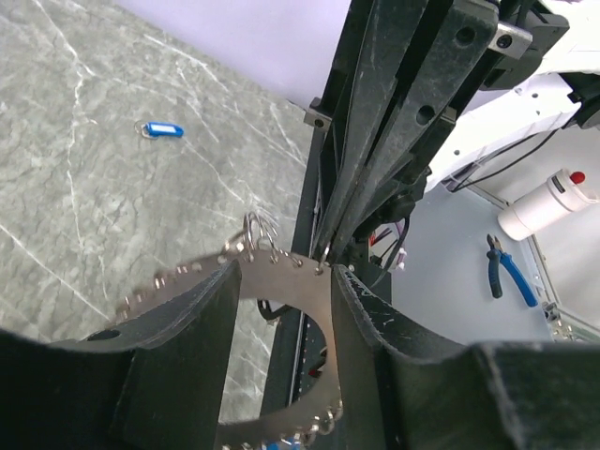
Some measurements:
Operator: 27 centimetres — is pixel <308, 274> closer than that to the camera? Answer yes or no.
Robot: Yes
Operator: Pick the nearer of pixel <41, 298> and the blue key @ <160, 130>.
Robot: Pixel <41, 298>
Operator: Based on this photo, what's the distance between the blue key @ <160, 130> and pixel <41, 298>? Roughly is fine. Spell it out.
Robot: Twenty-five centimetres
Operator: How much more depth does pixel <439, 212> have than pixel <536, 59>? Roughly is fine. Spell it out.
Robot: Forty-five centimetres
Operator: Work out how far pixel <190, 349> is from the camera's viewpoint. Roughly is fine. Spell it out.
Robot: Nine centimetres
Operator: Give an estimate of the distance between pixel <536, 59> and pixel <190, 349>. Roughly is fine. Spell it out.
Robot: Thirty centimetres
